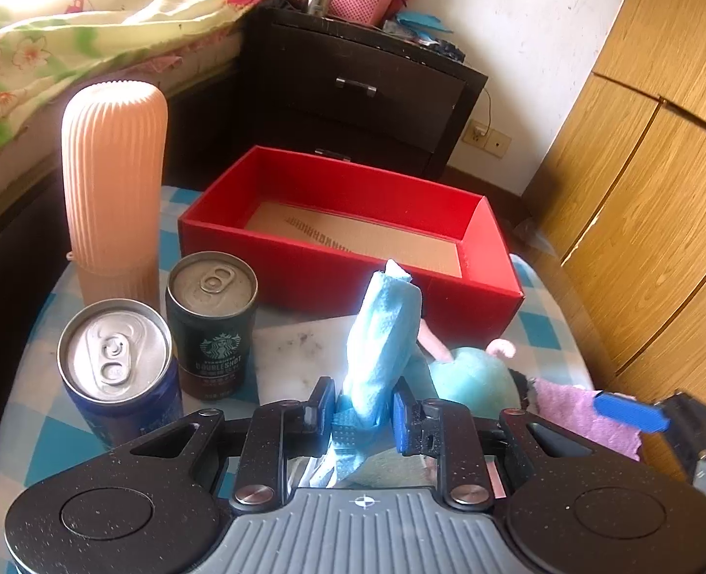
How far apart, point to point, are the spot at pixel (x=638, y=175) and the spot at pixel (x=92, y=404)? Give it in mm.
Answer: 1071
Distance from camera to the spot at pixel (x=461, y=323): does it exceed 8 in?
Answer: Yes
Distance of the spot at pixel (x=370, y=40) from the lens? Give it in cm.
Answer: 66.8
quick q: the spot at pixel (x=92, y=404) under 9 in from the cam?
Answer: Yes
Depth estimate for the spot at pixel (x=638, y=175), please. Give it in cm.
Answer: 69.5
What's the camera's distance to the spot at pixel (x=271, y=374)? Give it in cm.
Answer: 22.9
